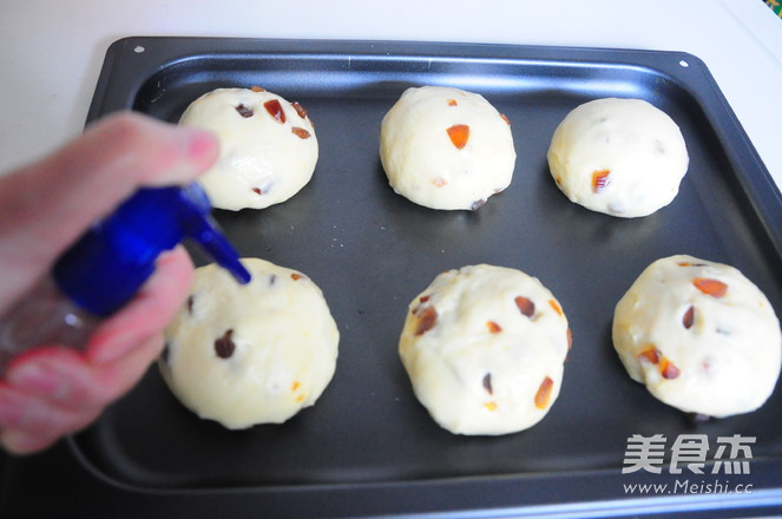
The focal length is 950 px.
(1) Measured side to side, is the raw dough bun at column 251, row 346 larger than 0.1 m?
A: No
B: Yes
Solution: A
